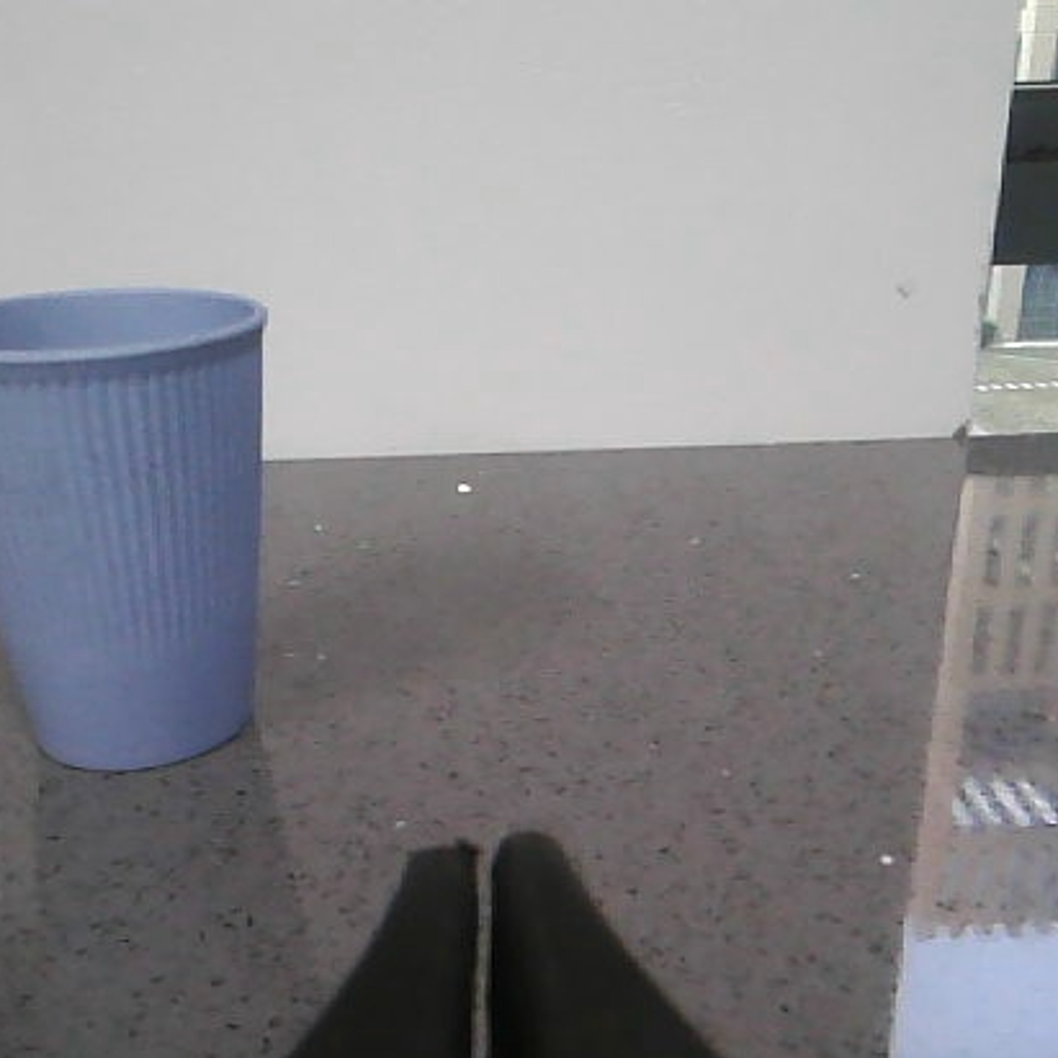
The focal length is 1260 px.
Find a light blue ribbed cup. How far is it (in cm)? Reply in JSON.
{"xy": [93, 413], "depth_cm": 26.9}
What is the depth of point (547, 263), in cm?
54.4
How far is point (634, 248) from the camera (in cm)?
54.3
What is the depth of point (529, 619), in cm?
40.4
